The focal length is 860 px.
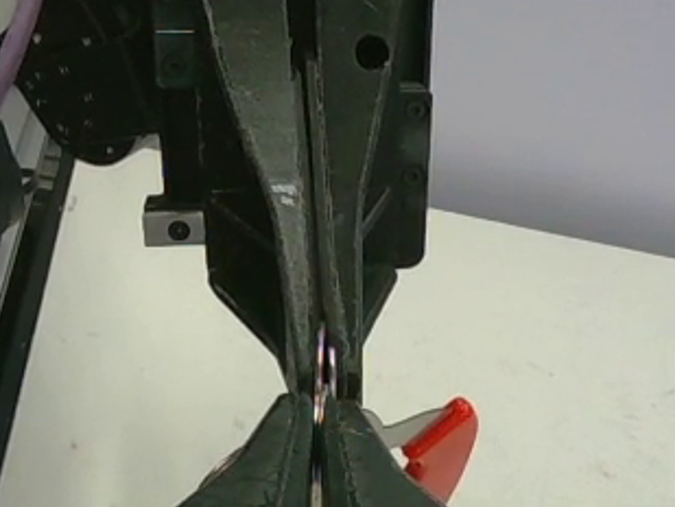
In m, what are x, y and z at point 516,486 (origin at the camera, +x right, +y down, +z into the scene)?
(0.125, 0.163, 0.591)

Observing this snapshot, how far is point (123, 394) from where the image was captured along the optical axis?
0.548m

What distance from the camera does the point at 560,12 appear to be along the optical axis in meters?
0.751

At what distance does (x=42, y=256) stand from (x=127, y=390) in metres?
0.134

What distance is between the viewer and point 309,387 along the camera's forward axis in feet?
0.539

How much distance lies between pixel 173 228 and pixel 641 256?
2.373 ft

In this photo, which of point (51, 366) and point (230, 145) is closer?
point (230, 145)

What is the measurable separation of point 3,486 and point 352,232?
1.234ft

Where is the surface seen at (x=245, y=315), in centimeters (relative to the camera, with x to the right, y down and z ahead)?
(-2.3, 1.6, 21.2)

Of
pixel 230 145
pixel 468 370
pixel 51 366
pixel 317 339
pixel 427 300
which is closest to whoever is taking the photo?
pixel 317 339

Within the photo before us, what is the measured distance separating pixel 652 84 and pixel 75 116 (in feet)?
2.037

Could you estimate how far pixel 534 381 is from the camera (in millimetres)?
679

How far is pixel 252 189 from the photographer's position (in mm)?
216

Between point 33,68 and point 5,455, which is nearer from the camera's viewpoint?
point 33,68

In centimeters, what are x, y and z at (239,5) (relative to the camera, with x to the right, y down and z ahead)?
(-2.2, -5.5, 19.5)

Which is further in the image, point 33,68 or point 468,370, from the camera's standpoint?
point 468,370

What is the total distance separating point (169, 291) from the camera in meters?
0.631

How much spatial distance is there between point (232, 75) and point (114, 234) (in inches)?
19.36

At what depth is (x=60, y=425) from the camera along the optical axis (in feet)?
1.691

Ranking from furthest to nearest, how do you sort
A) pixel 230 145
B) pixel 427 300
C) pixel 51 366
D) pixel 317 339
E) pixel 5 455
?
pixel 427 300, pixel 51 366, pixel 5 455, pixel 230 145, pixel 317 339

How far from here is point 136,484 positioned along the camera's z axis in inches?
19.72

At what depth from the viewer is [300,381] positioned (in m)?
0.166
